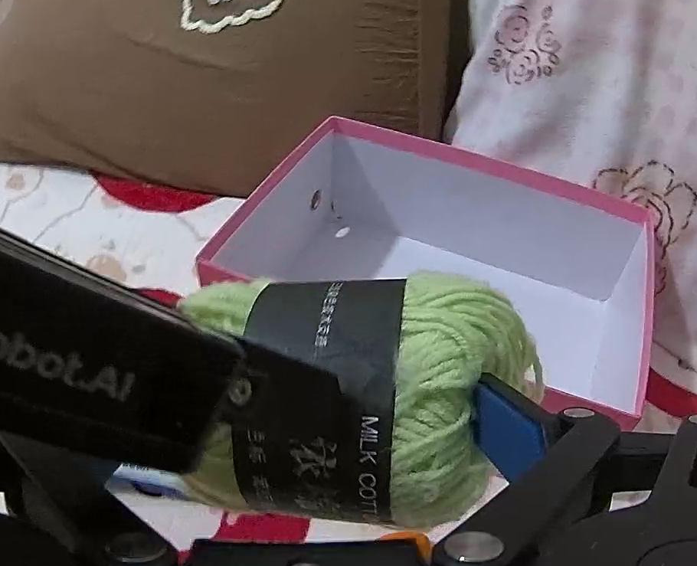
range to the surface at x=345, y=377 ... 13.0 centimeters.
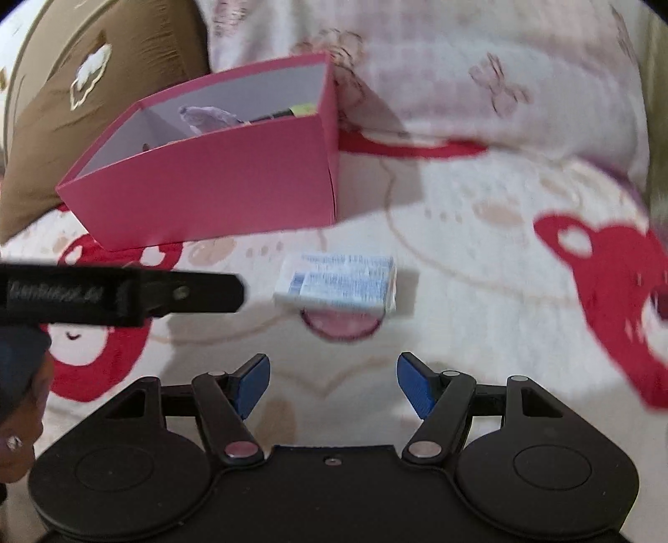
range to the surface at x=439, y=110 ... 31.0 centimeters.
